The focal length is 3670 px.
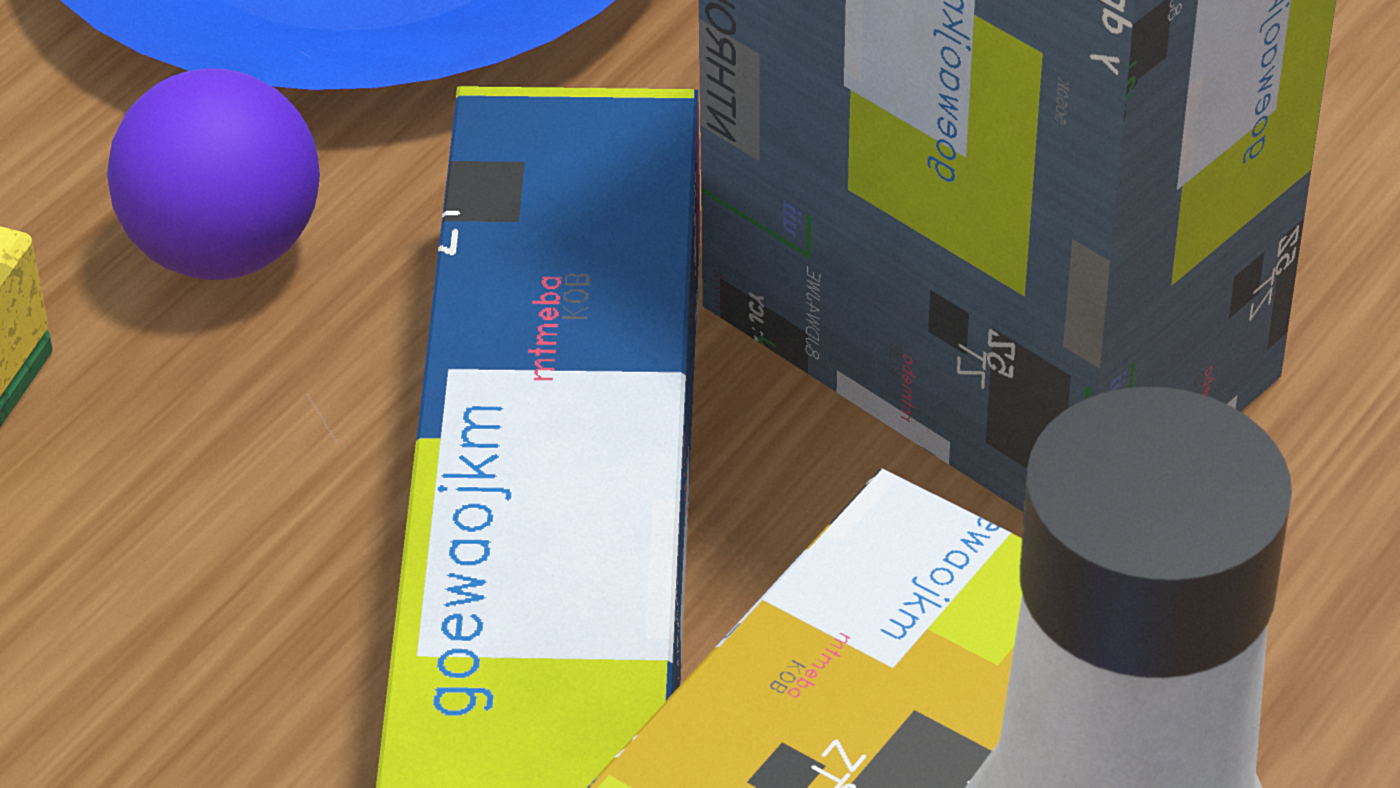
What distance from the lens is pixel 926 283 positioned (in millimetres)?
706

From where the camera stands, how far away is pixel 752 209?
0.73 m

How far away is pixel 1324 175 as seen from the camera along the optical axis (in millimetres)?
795

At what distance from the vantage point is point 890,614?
0.60m

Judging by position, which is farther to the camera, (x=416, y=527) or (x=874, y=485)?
(x=416, y=527)

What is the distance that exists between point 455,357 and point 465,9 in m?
0.15

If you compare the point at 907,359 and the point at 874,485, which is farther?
the point at 907,359

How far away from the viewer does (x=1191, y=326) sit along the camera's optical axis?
0.70 m

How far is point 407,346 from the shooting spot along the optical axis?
76.1 centimetres

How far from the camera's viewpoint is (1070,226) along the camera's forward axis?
66.5 centimetres

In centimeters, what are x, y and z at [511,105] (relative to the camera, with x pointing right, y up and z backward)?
(-3.9, 5.9, -75.3)

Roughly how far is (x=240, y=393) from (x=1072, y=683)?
0.36 metres

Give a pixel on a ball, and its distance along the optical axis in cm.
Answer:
[213, 174], 74.4 cm

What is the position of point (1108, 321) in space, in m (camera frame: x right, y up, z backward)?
(0.075, 0.013, -0.675)

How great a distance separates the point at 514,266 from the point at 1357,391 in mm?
175

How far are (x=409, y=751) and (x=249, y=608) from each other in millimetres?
88

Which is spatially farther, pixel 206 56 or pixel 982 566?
pixel 206 56

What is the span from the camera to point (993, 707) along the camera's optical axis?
0.59m
